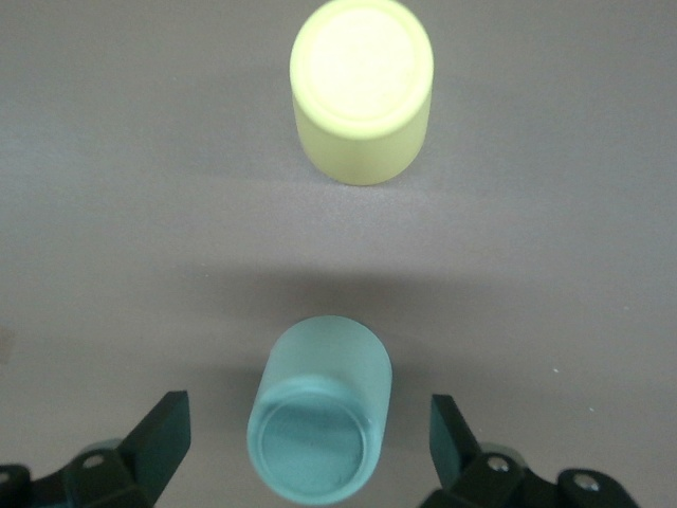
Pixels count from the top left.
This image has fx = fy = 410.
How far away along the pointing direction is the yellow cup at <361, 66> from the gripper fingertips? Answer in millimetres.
9mm
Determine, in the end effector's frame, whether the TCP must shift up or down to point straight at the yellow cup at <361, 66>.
up
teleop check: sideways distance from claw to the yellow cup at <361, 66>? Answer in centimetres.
1.9cm to the right
